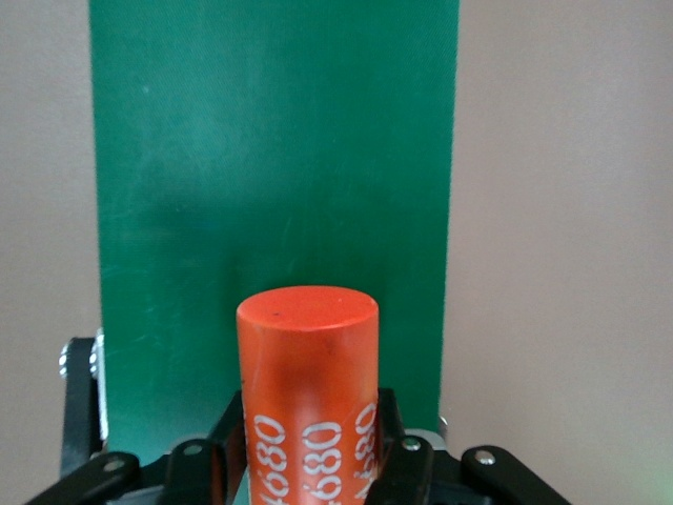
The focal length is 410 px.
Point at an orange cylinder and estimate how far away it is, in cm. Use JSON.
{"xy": [307, 337], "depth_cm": 11.0}
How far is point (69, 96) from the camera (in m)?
0.21
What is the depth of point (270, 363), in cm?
11.3
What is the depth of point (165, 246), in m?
0.16
